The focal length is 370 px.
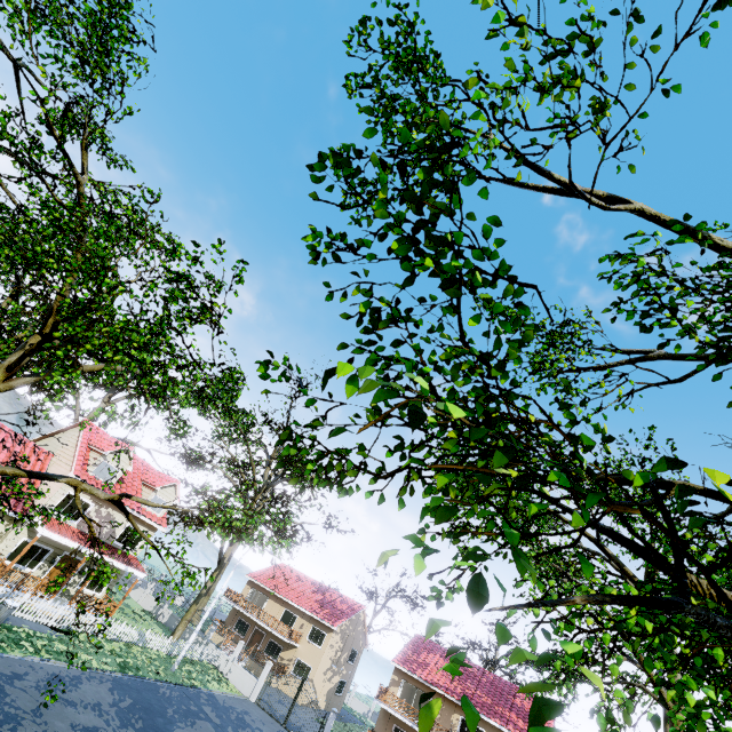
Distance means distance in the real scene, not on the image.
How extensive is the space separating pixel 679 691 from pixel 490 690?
41228 millimetres

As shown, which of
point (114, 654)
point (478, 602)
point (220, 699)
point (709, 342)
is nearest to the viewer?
point (478, 602)

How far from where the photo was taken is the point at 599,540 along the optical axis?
31.3m

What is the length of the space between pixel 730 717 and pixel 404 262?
8.21 m

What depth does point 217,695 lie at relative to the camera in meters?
24.6

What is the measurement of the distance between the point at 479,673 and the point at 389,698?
33.1 ft

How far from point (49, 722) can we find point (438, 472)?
62.2 feet

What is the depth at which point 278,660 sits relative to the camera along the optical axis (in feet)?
124

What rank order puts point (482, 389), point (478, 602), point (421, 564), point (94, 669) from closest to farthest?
point (478, 602), point (421, 564), point (482, 389), point (94, 669)

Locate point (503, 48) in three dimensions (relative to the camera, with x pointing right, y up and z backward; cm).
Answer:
(240, 554, -639)

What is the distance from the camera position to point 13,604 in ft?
55.4

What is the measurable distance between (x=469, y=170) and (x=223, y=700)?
3378cm

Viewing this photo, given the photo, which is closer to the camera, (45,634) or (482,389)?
(482,389)

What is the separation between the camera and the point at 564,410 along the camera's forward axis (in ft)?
10.6

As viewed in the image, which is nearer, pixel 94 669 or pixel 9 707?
pixel 9 707

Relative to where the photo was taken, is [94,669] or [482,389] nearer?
[482,389]

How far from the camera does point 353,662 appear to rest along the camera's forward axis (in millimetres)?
42906

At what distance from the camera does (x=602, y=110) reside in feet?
26.8

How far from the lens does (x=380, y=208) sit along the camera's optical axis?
2.33m

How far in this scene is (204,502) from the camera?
9016 mm

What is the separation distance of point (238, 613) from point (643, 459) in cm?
4464

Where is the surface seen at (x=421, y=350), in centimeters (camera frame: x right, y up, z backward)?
(53, 15, -347)

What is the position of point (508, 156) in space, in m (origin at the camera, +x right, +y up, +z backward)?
(2.60, 3.83, -6.68)
